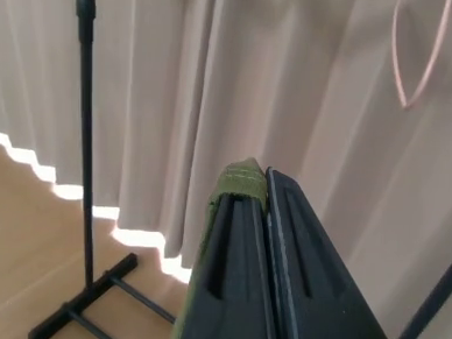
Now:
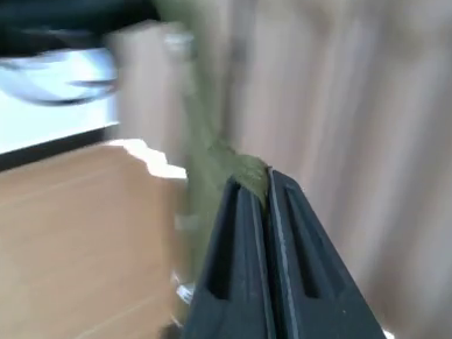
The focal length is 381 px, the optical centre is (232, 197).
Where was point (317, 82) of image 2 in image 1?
[181, 44]
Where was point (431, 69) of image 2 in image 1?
[289, 30]
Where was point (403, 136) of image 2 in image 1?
[268, 100]
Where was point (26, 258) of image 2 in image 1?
out of view
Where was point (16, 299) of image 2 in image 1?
out of view
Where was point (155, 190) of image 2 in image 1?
[10, 174]
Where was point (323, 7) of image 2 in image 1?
out of view
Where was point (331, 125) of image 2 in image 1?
[199, 90]
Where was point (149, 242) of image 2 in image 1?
[7, 234]
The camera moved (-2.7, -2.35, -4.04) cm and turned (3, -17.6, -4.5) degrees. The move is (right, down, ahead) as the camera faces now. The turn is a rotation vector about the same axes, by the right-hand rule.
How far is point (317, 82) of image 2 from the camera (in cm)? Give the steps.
Same point in image 1: (181, 44)
Lens distortion: small
Corrected for the turn = (181, 44) rotated by (-3, 17.6, 4.5) degrees = (310, 66)
Disparity in y = 66 - 82 = -16 px
Pixels from centre = 66 - 197 = -131 px
Depth = (focal length · move down - pixels from centre · move ahead) / disparity = (381 · (-2.35) - (-131) · (-4.04)) / (-16) = (-895.35 - 529.24) / (-16) = -1424.59 / (-16) = 89.0 cm
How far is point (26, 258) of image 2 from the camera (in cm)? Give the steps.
Same point in image 1: out of view, so can't triangulate
Depth ≈ 136.7 cm
